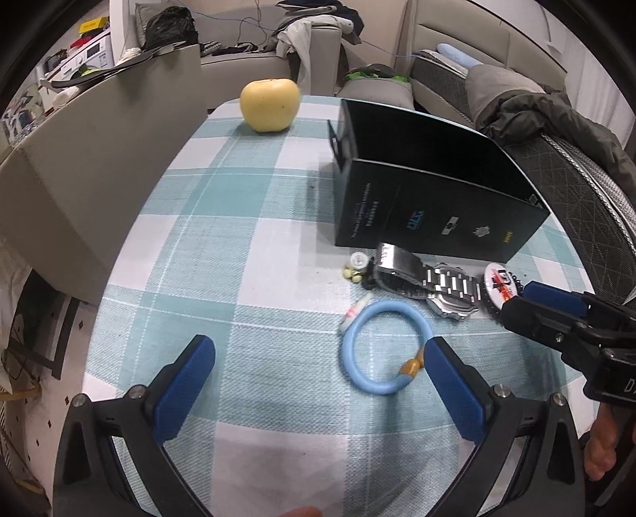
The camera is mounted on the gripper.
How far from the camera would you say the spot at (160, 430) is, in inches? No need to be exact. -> 2 in.
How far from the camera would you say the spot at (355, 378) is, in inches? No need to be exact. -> 5 in.
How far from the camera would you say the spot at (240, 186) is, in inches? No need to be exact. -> 8 in.
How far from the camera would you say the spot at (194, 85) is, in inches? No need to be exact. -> 11 in.
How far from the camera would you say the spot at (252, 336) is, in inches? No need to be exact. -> 5 in.
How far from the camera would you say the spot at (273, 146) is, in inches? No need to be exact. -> 10 in.
